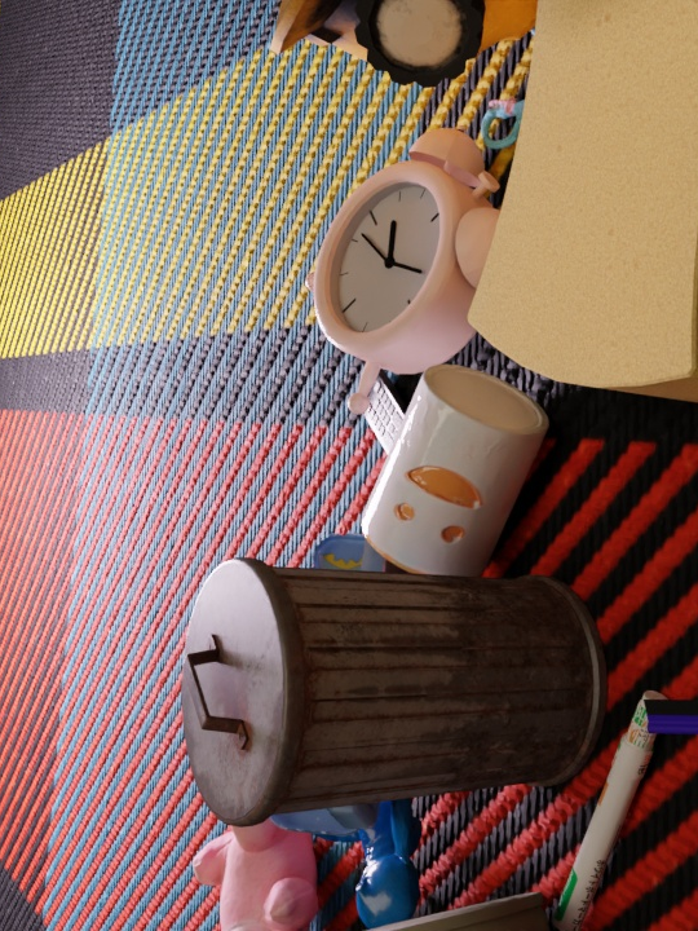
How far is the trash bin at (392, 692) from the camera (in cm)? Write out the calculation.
Edges: (180, 692), (607, 692)
True size ≈ 22.7 cm
Apparent size = 607 − 180 = 427 px
Focal length ≈ 1190 px
Depth = focal length × true size ÷ apparent size = 1190 × 22.7 ÷ 427 = 63.3 cm
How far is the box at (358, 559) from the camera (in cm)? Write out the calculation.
Edges: (362, 536), (324, 834)
True size ≈ 19.2 cm
Apparent size = √((362 − 324)² + (834 − 536)²) = 300 px
Depth = focal length × true size ÷ apparent size = 1190 × 19.2 ÷ 300 = 76.2 cm
